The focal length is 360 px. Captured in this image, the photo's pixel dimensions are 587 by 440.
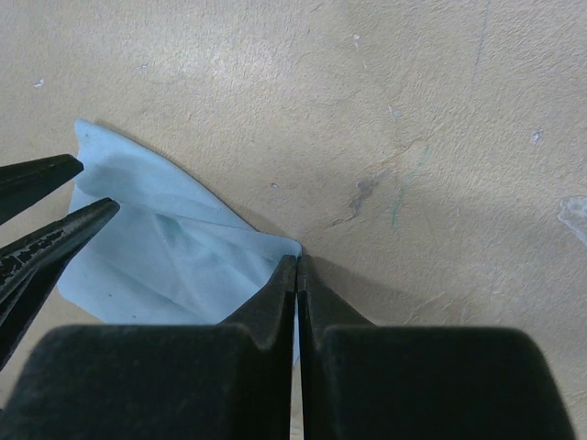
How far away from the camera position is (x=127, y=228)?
0.167m

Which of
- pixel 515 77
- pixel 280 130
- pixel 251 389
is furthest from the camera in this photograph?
pixel 280 130

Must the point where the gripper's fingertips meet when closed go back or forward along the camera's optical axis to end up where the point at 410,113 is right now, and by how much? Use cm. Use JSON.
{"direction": "back", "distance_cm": 2.7}

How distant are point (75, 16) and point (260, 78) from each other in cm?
8.3

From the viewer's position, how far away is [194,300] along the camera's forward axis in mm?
169

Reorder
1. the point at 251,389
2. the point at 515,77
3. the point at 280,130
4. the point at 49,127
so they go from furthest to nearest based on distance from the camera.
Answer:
the point at 49,127 > the point at 280,130 > the point at 515,77 > the point at 251,389

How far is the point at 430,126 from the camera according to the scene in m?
0.123

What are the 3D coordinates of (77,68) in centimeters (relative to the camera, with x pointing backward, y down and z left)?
(-15.2, -6.7, 9.5)

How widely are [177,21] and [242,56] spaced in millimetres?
29

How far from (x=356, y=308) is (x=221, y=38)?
0.119 metres

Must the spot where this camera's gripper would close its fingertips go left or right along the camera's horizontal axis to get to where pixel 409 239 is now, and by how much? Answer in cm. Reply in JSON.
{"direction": "right", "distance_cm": 4.3}

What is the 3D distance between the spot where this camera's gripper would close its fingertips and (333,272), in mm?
16

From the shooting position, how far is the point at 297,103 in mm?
132

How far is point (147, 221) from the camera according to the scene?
16.3 centimetres

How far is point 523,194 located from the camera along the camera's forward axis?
122mm

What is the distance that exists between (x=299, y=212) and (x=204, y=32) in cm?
7.6

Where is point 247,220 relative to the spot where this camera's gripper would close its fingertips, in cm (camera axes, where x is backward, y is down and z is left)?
(-0.4, -1.8, 2.1)

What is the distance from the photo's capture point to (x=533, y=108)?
0.113 m

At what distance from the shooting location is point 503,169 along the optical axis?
0.121 m

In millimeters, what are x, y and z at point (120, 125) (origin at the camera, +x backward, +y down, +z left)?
(-155, -43, 78)

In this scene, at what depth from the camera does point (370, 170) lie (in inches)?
5.24

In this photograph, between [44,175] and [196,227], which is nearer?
[44,175]

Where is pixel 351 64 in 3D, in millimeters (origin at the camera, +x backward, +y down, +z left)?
(-123, -55, -18)

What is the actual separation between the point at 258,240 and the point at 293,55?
73 millimetres

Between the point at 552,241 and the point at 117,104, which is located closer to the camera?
the point at 552,241

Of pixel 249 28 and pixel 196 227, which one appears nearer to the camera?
pixel 249 28

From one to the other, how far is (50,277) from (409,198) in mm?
136
